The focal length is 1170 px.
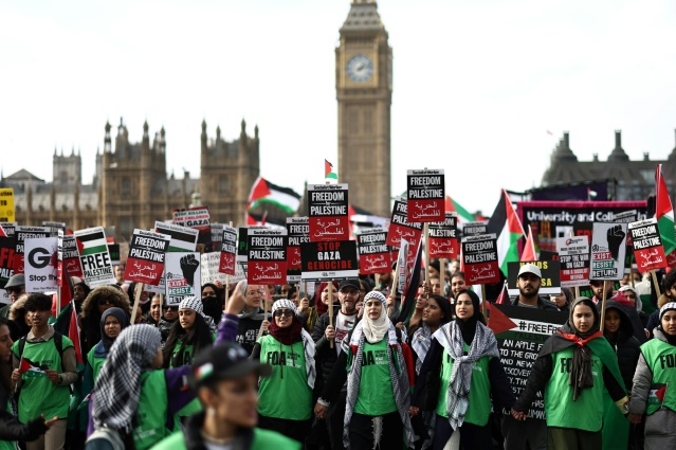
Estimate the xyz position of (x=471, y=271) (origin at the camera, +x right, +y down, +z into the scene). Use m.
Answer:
(1.21, 0.42, 10.63)

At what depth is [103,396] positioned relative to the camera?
16.0ft

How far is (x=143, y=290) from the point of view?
12.9 meters

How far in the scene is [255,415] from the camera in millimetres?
3525

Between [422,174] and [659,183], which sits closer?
[422,174]

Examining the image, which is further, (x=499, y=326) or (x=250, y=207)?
(x=250, y=207)

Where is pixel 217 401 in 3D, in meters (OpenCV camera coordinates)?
(-0.36, 0.53, 3.50)

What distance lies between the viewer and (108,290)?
919 cm

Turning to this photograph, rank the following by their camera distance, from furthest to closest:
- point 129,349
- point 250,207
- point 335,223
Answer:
point 250,207 → point 335,223 → point 129,349

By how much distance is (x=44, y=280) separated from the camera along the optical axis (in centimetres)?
966

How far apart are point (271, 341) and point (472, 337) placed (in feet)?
4.50

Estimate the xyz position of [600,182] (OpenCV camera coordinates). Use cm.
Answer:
(543, -88, 2409)

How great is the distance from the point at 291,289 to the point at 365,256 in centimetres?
113

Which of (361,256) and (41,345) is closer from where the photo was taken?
(41,345)

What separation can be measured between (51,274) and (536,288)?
13.0ft

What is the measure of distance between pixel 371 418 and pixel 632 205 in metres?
12.9

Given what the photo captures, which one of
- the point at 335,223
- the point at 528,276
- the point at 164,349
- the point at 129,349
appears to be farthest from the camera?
the point at 335,223

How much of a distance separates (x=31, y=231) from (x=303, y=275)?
12.7ft

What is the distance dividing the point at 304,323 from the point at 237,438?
6.92m

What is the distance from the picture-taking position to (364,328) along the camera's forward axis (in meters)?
7.78

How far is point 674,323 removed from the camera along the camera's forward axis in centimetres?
735

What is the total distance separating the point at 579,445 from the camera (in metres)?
7.24

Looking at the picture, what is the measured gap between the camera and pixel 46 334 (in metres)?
7.52
